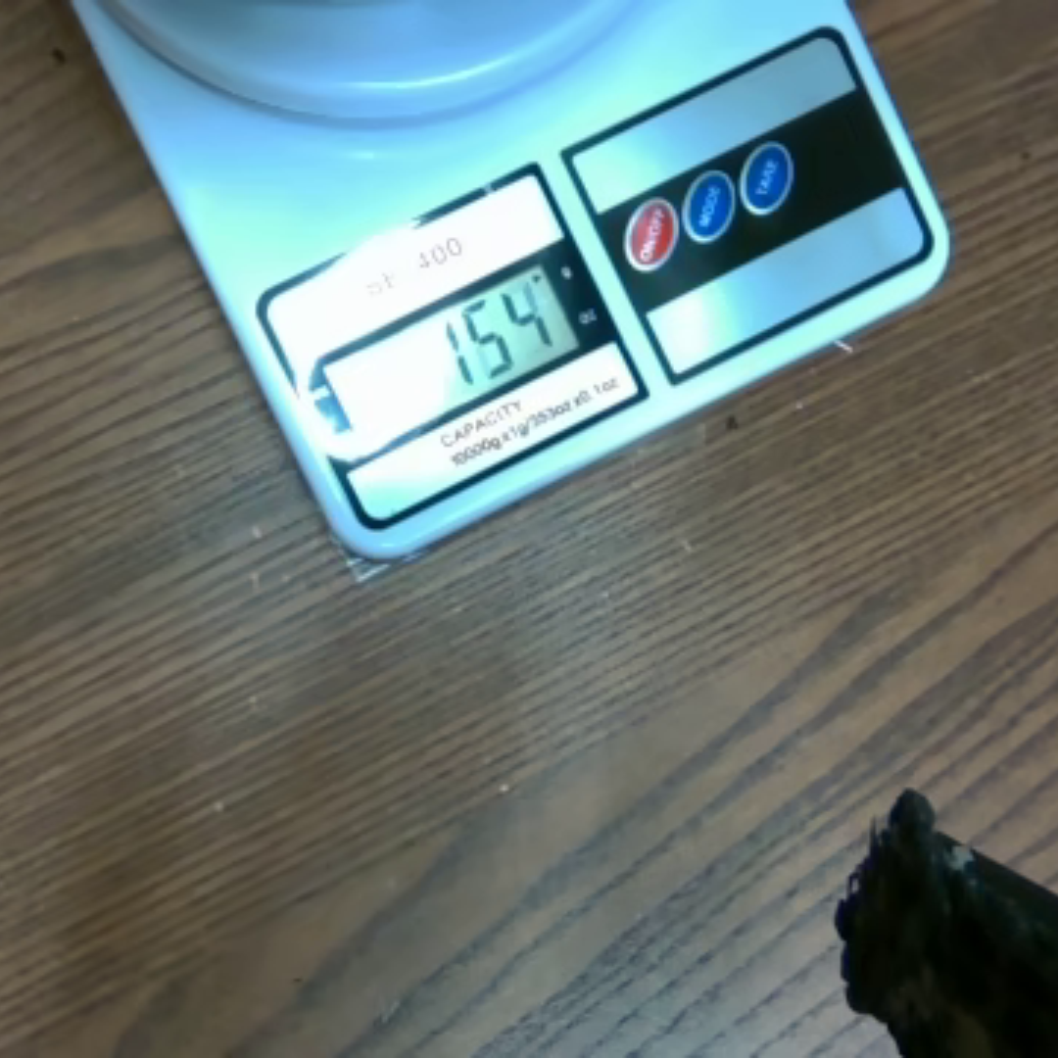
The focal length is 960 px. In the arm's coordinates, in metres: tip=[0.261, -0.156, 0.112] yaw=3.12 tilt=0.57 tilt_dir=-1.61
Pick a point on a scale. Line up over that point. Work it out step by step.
Scale: pixel (548, 210)
Where the gripper would land: (412, 743)
Offset right in the picture ≈ 0.028 m
Offset up in the picture ≈ 0.115 m
Picture right, in the arm's axes = (cos(yaw), sin(yaw)) = (cos(3.12), sin(3.12)) = (-1.000, 0.022)
Picture up, in the arm's axes = (-sin(yaw), cos(yaw)) = (-0.022, -1.000)
Move = offset right · picture right + offset up · picture up = 0.028 · (-1.000, 0.022) + 0.115 · (-0.022, -1.000) = (-0.031, -0.114) m
New position = tip + move = (0.261, -0.156) + (-0.031, -0.114) = (0.230, -0.270) m
Length of the move = √((-0.031)² + (-0.114)²) = 0.118 m
Lined up before moving (within 0.02 m)? 0.118 ≥ 0.02, so no
